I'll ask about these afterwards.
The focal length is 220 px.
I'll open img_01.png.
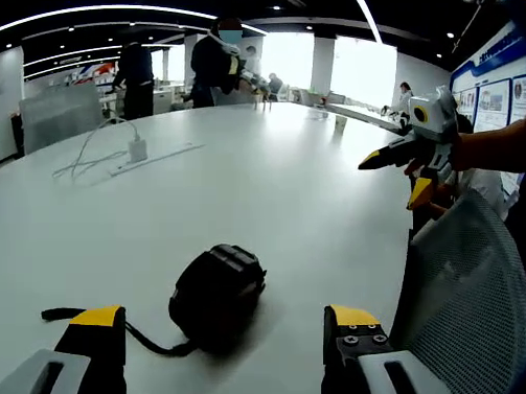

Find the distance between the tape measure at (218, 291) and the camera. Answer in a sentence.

The distance from the camera to the tape measure at (218, 291) is 13.9 cm.

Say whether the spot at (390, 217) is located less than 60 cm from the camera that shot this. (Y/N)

Y

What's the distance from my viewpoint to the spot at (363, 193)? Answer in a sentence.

The spot at (363, 193) appears at a camera distance of 48.1 cm.

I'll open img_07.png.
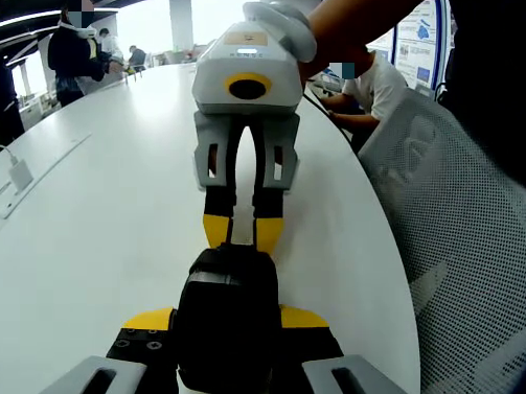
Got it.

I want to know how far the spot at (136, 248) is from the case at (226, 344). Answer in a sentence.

The real-world distance between the spot at (136, 248) and the case at (226, 344) is approximately 15.4 cm.

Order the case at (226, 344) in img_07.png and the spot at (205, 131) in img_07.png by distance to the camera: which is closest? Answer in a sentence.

Measured from the camera, the closer of the case at (226, 344) in img_07.png and the spot at (205, 131) in img_07.png is the case at (226, 344) in img_07.png.

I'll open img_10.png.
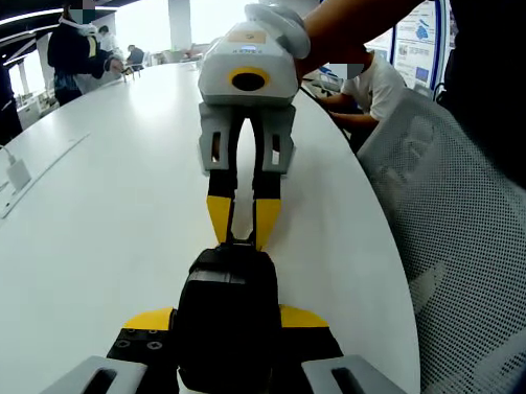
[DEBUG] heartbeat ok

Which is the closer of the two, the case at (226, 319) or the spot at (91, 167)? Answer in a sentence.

Looking at the case at (226, 319) and the spot at (91, 167), the camera sits closer to the case at (226, 319).

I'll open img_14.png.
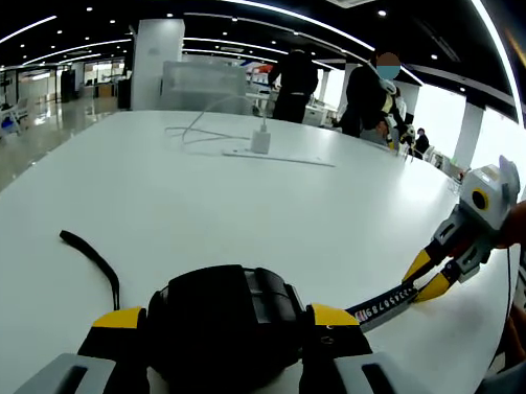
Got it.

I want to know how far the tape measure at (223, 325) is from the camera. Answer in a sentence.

The distance between the lens and the tape measure at (223, 325) is 7.1 cm.

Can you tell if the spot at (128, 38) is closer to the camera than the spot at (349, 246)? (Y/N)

N

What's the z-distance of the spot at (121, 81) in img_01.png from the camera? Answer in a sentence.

From the lens, the spot at (121, 81) in img_01.png is about 207.0 cm away.

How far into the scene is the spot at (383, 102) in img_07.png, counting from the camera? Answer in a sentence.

The distance between the lens and the spot at (383, 102) in img_07.png is 99.4 cm.

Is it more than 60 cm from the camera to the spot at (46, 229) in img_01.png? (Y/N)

N

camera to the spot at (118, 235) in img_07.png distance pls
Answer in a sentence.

Looking through the camera, the spot at (118, 235) in img_07.png is about 19.4 cm away.

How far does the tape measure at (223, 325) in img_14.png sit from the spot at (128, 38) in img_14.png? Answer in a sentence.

Between the spot at (128, 38) in img_14.png and the tape measure at (223, 325) in img_14.png, the distance is 649.4 cm.

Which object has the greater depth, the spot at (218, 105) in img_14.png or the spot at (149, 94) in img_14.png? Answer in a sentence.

Comparing how far the spot at (218, 105) in img_14.png and the spot at (149, 94) in img_14.png are from the camera, the farther is the spot at (149, 94) in img_14.png.

